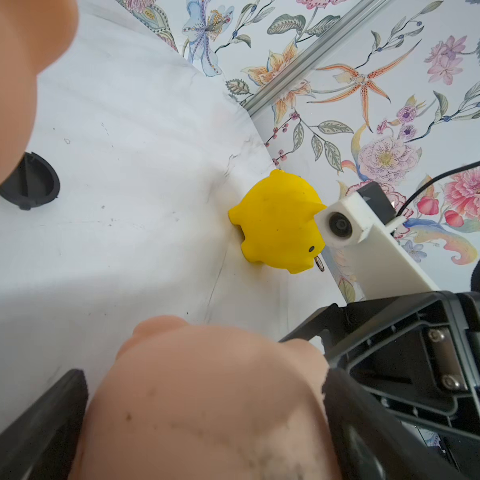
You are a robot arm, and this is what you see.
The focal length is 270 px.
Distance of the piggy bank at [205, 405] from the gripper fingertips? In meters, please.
0.025 meters

